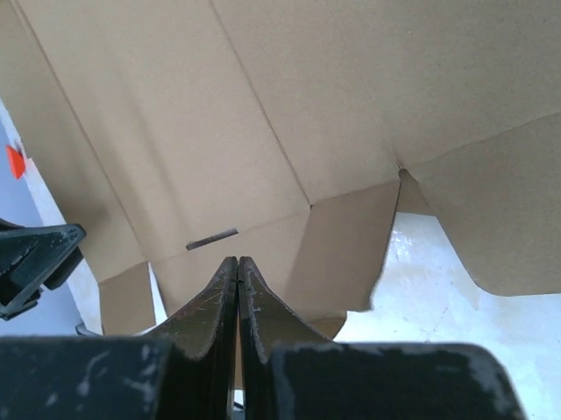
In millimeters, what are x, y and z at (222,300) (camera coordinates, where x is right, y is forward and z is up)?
(-15, 96, -23)

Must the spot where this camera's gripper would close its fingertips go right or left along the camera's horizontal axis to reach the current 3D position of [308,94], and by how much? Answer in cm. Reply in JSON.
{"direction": "right", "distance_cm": 2.9}

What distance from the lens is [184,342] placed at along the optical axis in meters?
0.068

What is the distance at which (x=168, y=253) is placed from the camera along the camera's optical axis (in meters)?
0.300

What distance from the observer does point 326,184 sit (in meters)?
0.199

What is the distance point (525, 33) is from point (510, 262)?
8.2 centimetres

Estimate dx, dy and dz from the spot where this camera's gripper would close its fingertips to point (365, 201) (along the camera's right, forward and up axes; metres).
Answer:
(0.056, 0.036, 0.025)

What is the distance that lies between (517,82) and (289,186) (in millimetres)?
118

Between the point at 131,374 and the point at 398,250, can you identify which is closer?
the point at 131,374

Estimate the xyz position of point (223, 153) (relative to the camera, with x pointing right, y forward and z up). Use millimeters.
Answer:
(-36, 235, 35)

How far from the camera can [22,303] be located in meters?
0.281

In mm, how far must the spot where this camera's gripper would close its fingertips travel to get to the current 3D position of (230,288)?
41

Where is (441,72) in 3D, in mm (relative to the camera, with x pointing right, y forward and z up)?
(56, 137, 48)

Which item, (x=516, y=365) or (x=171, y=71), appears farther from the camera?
(x=171, y=71)

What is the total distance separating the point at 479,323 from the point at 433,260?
0.109 feet

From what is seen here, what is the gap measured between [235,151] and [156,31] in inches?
3.55

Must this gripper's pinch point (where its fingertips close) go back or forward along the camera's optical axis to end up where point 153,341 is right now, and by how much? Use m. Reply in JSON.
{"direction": "back", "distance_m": 0.115}

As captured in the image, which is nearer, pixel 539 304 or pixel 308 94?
pixel 539 304

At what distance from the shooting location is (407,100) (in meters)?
0.149

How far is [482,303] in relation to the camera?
0.556ft

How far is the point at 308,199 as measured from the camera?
211 mm

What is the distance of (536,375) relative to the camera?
165mm

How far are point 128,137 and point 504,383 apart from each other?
11.39 inches

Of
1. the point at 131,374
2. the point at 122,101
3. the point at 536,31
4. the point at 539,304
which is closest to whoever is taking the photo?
the point at 131,374

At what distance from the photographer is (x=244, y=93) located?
0.207 metres

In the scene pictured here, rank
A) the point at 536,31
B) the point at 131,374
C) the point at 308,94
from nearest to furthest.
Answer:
the point at 131,374
the point at 536,31
the point at 308,94

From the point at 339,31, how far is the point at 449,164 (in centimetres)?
6.9
